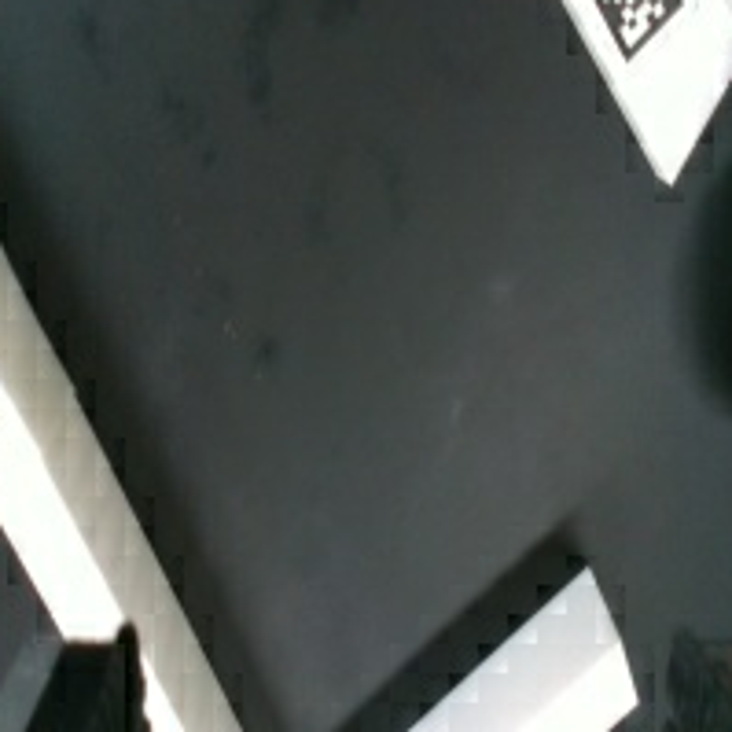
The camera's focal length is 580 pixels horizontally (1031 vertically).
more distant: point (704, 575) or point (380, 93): point (704, 575)
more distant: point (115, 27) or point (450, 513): point (450, 513)
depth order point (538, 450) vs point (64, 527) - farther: point (538, 450)
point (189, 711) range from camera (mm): 230
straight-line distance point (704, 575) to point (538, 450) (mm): 90
